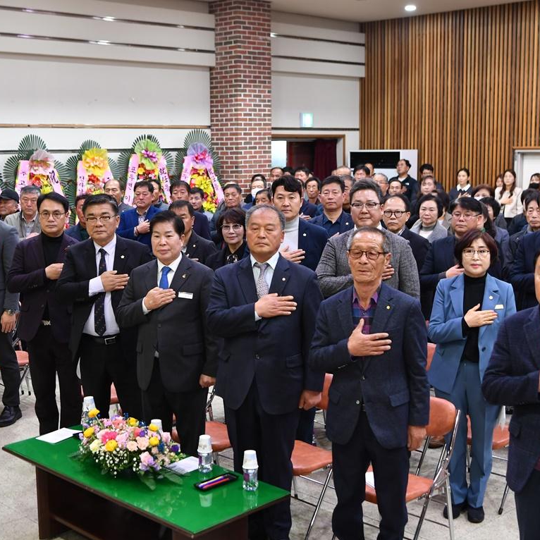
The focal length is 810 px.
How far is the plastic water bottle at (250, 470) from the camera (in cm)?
367.0
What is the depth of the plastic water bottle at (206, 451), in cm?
389.5
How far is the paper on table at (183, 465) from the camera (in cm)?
398.0
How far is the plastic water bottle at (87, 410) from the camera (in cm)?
423.4
